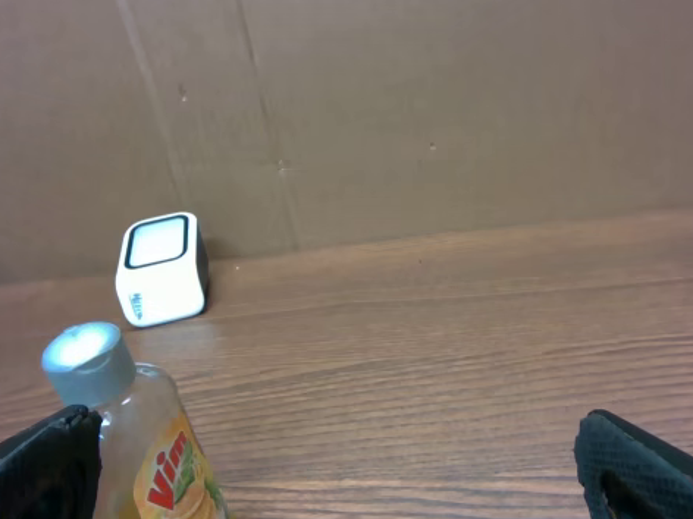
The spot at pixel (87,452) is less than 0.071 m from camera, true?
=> No.
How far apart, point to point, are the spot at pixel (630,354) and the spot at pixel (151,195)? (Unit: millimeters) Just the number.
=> 590
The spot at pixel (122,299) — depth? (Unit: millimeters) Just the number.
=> 520
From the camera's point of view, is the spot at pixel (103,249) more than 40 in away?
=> No.
